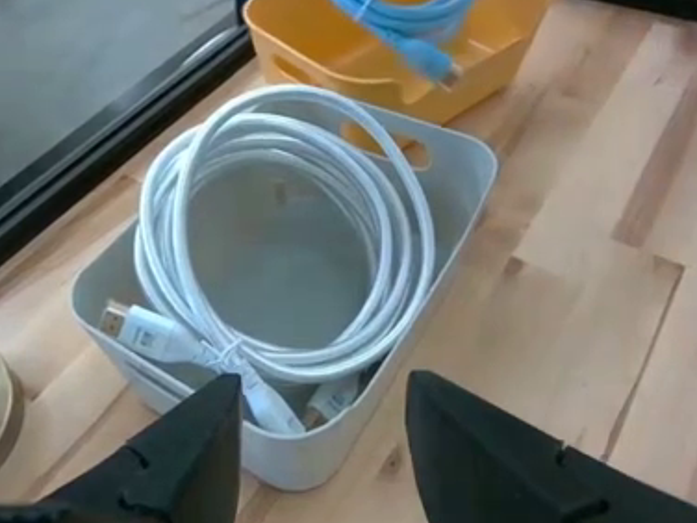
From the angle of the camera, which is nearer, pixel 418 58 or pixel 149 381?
pixel 149 381

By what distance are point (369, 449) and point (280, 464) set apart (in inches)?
2.68

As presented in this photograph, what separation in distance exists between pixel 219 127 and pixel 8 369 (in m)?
0.18

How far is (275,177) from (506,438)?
0.990ft

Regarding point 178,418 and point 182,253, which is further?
point 182,253

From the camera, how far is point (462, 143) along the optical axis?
333 mm

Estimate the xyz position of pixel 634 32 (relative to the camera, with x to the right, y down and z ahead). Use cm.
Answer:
(24.1, -19.4, 55.4)

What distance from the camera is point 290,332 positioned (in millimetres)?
347

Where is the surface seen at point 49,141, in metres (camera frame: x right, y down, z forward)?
(-0.987, -0.397, 1.882)

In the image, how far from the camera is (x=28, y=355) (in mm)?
333

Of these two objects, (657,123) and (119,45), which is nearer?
(657,123)

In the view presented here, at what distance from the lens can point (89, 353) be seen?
1.101 feet

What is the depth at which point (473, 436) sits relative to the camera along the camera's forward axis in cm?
7.9

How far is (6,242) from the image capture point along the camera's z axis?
0.38 metres

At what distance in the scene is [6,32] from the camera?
91.59 inches

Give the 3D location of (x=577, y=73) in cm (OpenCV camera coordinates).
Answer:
(18.0, -15.0, 51.4)

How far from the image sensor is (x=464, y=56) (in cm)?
52.6

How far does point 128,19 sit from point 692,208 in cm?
245.2

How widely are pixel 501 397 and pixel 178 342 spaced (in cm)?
17.2

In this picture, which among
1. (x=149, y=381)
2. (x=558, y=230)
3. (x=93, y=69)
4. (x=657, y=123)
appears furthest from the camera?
(x=93, y=69)

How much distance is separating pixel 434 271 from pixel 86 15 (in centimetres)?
255.9

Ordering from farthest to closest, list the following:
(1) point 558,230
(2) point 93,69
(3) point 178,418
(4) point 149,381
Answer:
(2) point 93,69
(1) point 558,230
(4) point 149,381
(3) point 178,418

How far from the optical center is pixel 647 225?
405 mm
